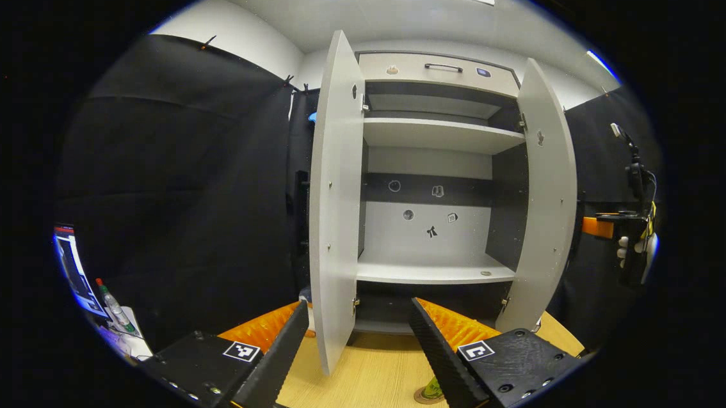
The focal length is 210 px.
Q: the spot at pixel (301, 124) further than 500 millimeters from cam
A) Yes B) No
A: A
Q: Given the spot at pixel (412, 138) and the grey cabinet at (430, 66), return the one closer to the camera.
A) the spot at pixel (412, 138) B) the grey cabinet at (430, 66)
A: B
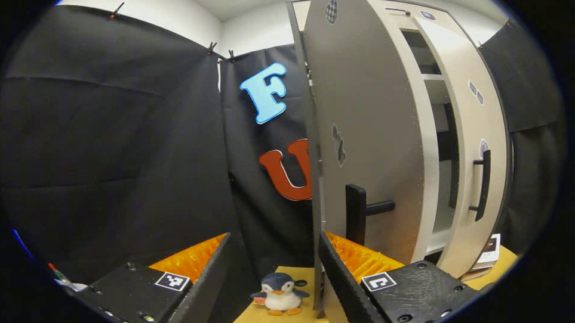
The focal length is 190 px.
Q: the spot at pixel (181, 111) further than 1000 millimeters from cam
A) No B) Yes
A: A
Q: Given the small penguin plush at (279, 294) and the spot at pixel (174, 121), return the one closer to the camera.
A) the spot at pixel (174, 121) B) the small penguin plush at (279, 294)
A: B
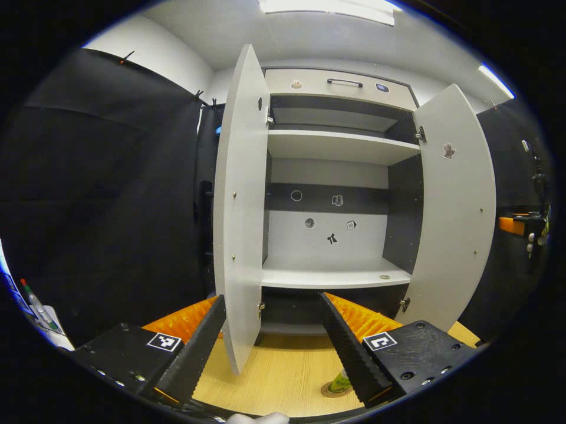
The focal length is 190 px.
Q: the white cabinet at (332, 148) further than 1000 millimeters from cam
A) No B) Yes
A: A
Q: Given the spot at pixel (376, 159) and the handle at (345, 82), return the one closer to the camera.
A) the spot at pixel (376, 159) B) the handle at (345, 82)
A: B
